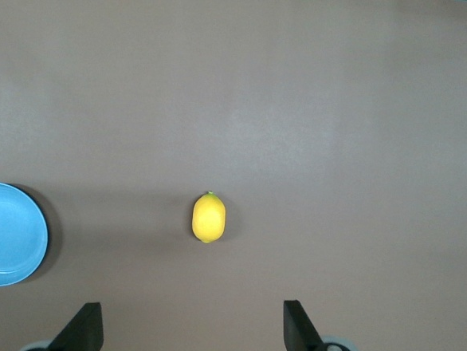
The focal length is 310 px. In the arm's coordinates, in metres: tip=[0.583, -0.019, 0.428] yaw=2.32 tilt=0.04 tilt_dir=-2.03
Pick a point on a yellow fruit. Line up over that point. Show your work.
Yellow fruit: pixel (209, 213)
Going straight down, the gripper lands at: (208, 209)
Gap right in the picture ≈ 0.002 m
Gap up in the picture ≈ -0.007 m
Picture right, in the arm's axes = (cos(yaw), sin(yaw)) = (cos(2.32), sin(2.32)) = (-0.681, 0.732)
Picture up, in the arm's axes = (-sin(yaw), cos(yaw)) = (-0.732, -0.681)
Move = gap right × picture right + gap up × picture up = 0.002 × (-0.681, 0.732) + (-0.007) × (-0.732, -0.681) = (0.004, 0.006) m
New position = tip + move = (0.583, -0.019) + (0.004, 0.006) = (0.587, -0.013) m
Length of the move = √(0.004² + 0.006²) = 0.007 m
Lined up already (within 0.02 m)? 0.007 < 0.02, so yes
